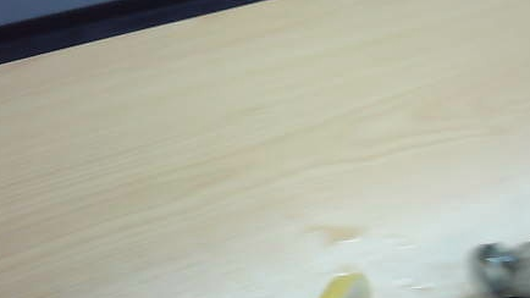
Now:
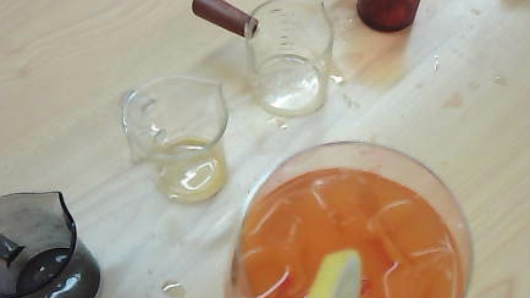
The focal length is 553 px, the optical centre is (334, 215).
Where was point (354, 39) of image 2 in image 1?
out of view
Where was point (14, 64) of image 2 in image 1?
[485, 122]
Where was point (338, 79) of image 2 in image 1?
out of view
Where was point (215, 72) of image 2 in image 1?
out of view
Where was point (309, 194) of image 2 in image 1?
out of view
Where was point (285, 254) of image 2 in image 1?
out of view
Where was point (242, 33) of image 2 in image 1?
out of view
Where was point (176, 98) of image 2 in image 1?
out of view
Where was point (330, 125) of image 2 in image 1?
out of view
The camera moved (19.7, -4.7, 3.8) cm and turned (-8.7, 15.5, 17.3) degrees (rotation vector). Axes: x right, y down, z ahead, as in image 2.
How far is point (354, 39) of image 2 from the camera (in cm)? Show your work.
Match in image 1: out of view, so can't triangulate
Depth ≈ 44.8 cm
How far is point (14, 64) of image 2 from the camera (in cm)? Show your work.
Match in image 1: (485, 122)
Lens distortion: small
With the camera's turn undone = (485, 122) rotated by (8.7, -15.5, -17.3) degrees = (289, 18)
Parallax in x = 289 − 14 = 275 px
Pixels from centre = 289 − 334 = -45 px
Depth = (focal length × move right − pixels from centre × move ahead) ÷ parallax = (553 × 19.7 − (-45) × 3.8) ÷ 275 = (10894.1 − (-171)) ÷ 275 = 11065.1 ÷ 275 = 40.2 cm
